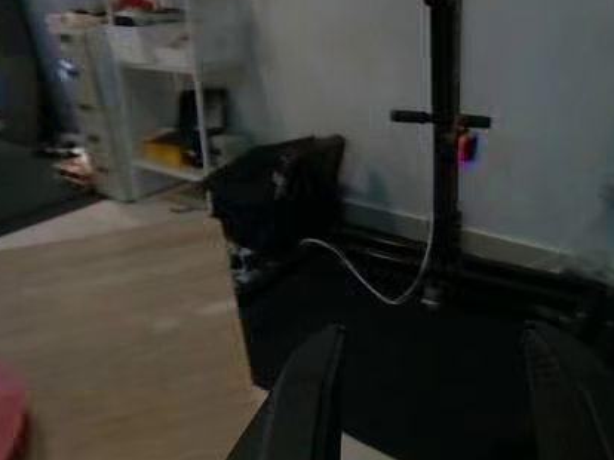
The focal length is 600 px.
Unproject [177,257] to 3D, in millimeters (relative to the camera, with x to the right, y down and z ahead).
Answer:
(-118, 25, 575)

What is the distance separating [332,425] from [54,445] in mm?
335

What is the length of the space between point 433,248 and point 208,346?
112.8 centimetres

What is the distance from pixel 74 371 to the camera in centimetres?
43.2

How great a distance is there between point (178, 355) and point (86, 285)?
0.469ft

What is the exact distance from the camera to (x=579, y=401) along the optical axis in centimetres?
7.7

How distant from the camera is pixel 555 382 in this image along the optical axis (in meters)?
0.09

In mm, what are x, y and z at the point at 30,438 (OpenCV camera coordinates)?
(-164, 125, 373)

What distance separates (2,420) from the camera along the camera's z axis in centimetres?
37.2

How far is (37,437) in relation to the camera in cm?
37.3

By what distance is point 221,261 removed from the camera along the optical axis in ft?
1.85

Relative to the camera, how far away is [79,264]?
1.889 feet

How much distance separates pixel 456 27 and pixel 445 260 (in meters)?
0.56

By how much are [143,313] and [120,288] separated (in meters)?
0.05

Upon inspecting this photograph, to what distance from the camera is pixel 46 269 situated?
572 millimetres

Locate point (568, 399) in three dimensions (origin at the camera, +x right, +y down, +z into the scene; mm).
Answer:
(37, 24, 80)

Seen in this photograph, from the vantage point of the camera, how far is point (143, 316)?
492 millimetres
